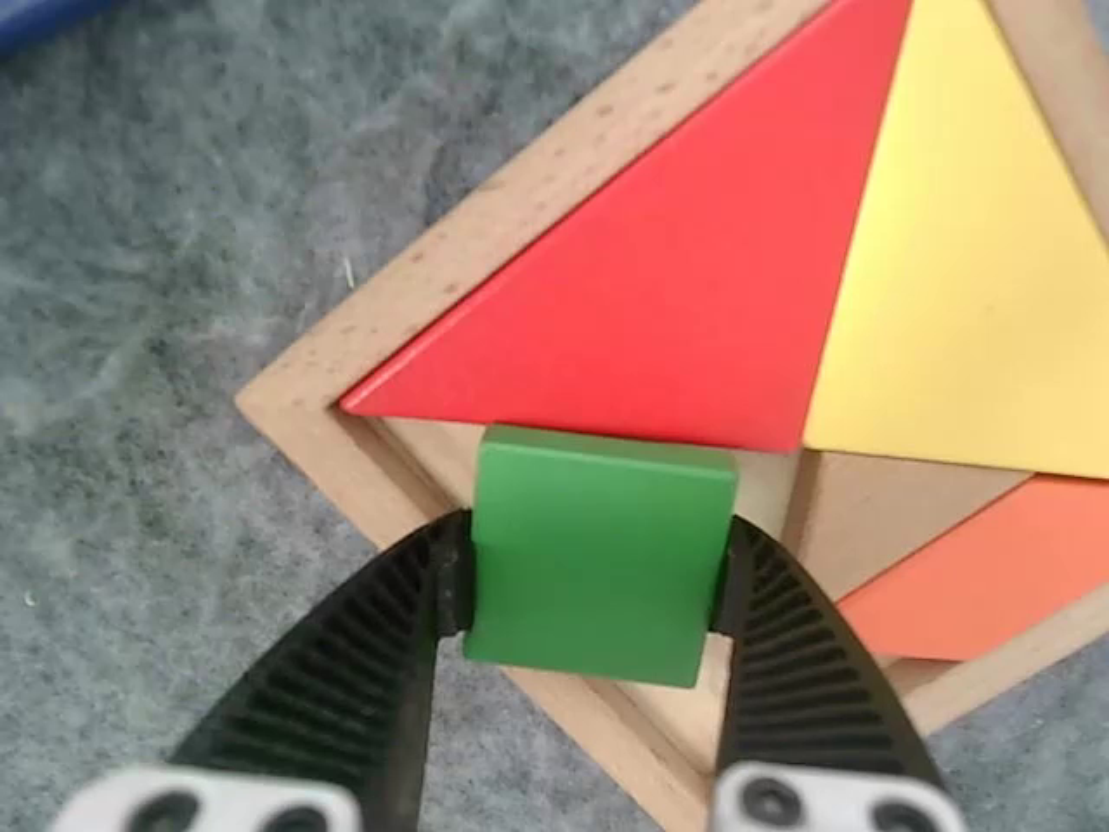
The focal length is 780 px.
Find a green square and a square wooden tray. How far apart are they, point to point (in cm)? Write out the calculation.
Green square: pixel (600, 531), depth ≈ 11.4 cm
Square wooden tray: pixel (505, 210), depth ≈ 11.7 cm
Difference across the image ≈ 4.9 cm
Depth difference = 11.7 - 11.4 = 0.3 cm
Distance = √(difference across the image² + depth difference²) = √(4.9² + 0.3²) = 4.9 cm
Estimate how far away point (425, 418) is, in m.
0.13
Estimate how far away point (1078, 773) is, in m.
0.17
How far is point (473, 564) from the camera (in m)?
0.12
